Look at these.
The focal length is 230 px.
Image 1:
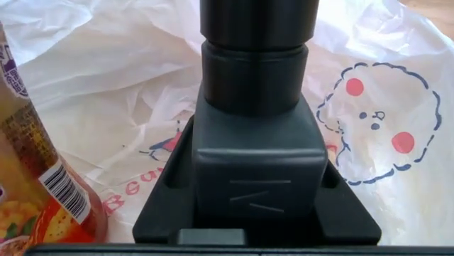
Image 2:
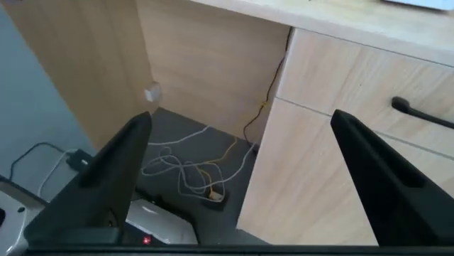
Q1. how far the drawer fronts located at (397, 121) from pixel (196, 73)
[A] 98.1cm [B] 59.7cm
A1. [A]

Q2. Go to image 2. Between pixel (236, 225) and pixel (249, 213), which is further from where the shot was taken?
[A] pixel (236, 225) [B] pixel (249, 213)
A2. [A]

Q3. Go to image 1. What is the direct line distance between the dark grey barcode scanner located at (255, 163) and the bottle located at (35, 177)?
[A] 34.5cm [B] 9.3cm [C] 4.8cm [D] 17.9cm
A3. [B]

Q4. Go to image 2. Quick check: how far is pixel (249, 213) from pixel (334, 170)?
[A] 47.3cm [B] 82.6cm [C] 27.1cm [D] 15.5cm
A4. [A]

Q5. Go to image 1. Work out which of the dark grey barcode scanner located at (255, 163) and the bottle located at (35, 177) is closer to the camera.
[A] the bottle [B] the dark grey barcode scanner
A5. [B]

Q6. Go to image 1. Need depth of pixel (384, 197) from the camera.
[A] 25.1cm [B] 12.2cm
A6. [B]

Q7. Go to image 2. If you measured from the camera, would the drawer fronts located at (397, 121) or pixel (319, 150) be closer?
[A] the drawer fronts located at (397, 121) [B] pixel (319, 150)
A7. [A]

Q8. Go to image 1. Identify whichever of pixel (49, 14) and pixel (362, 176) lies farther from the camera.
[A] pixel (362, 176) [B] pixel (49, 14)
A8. [B]

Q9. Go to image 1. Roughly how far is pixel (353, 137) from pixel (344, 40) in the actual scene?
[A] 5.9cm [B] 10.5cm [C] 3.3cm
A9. [A]

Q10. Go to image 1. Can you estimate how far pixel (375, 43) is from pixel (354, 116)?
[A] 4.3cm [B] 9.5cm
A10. [A]

